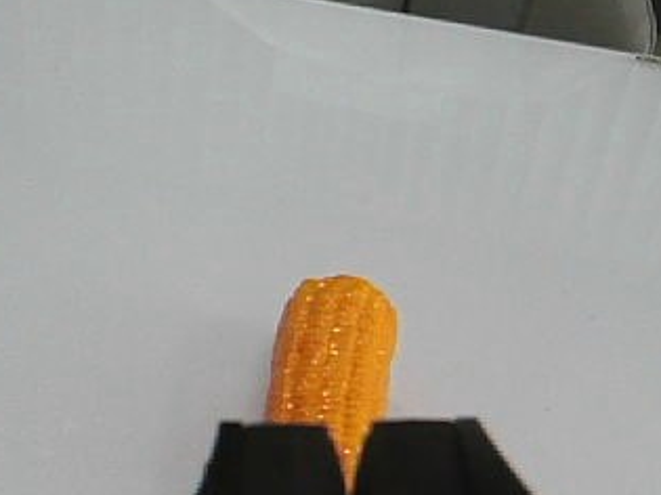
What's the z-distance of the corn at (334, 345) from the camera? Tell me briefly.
The camera sees the corn at (334, 345) at a depth of 37.3 cm.
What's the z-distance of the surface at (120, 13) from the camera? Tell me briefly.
The camera sees the surface at (120, 13) at a depth of 77.3 cm.
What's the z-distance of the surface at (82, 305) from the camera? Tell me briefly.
The camera sees the surface at (82, 305) at a depth of 44.0 cm.
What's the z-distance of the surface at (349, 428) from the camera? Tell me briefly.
The camera sees the surface at (349, 428) at a depth of 33.8 cm.
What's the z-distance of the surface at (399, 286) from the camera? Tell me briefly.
The camera sees the surface at (399, 286) at a depth of 49.2 cm.
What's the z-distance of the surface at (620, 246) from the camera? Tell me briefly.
The camera sees the surface at (620, 246) at a depth of 56.4 cm.
